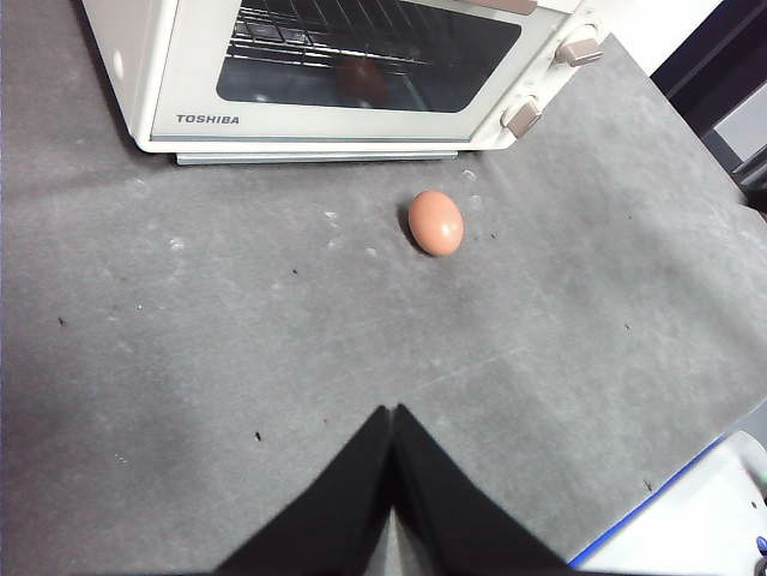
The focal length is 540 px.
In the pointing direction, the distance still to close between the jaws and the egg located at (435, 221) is 0.334m.
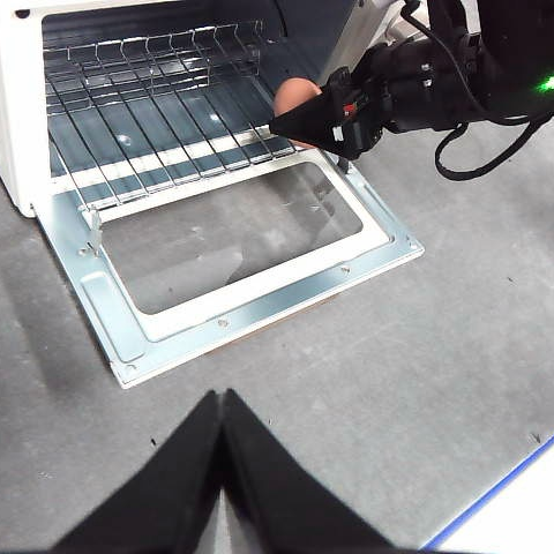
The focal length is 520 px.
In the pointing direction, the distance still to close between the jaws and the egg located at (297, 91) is 0.371m.
